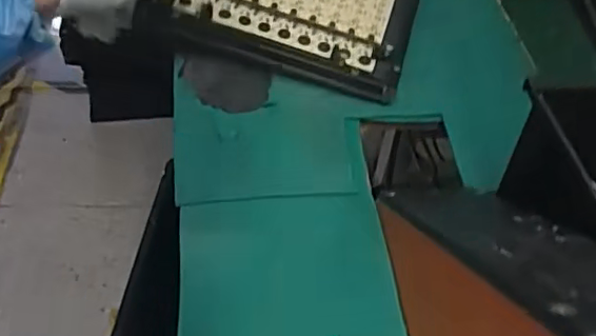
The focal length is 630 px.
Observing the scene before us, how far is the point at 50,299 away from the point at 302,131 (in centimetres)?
92.8

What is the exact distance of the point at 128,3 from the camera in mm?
538

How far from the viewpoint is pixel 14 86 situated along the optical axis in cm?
160.2

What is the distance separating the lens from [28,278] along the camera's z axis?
127.9cm

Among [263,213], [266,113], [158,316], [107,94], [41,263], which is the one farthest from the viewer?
[107,94]

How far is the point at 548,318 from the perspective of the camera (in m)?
0.239

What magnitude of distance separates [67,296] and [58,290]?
2.6 cm

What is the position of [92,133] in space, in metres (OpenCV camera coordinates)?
(-0.515, -0.085, 1.548)

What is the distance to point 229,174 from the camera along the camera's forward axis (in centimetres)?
49.5

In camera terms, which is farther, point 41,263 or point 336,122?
point 41,263

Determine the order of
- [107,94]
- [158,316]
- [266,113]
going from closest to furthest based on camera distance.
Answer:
[266,113] → [158,316] → [107,94]

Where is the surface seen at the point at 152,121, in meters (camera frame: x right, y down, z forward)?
(-0.369, -0.114, 1.563)

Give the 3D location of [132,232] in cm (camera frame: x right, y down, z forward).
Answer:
(-36.6, 14.1, 136.1)

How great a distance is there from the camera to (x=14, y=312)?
3.960ft

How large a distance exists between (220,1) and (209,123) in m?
0.152

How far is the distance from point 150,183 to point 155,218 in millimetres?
457

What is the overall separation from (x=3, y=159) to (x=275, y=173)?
1.197 meters

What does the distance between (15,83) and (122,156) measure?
0.379 meters

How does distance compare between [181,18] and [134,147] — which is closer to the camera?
[181,18]

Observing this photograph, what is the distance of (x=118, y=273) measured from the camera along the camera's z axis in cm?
130.3

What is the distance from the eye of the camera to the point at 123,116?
1567 millimetres

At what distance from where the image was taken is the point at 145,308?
0.864 m

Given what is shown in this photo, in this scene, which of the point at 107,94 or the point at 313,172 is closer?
the point at 313,172
